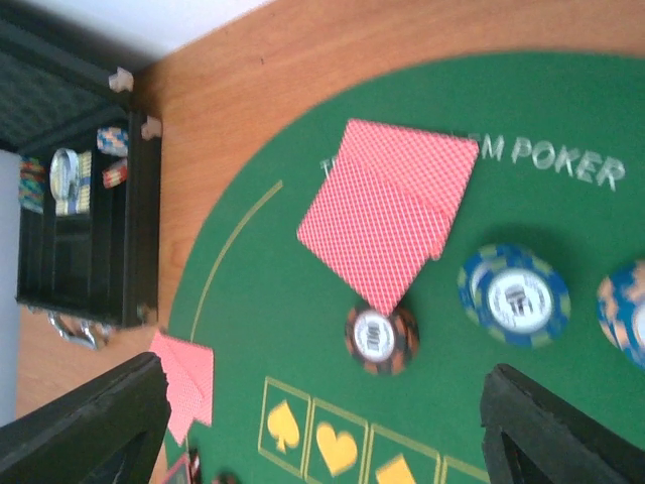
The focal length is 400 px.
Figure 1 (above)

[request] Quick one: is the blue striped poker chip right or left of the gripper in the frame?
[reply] Right
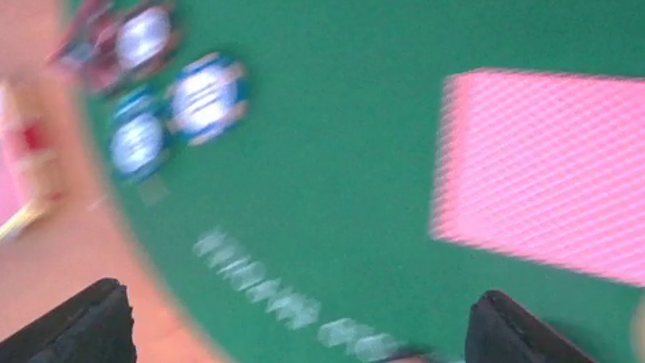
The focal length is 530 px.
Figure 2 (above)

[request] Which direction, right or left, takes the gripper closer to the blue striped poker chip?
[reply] Left
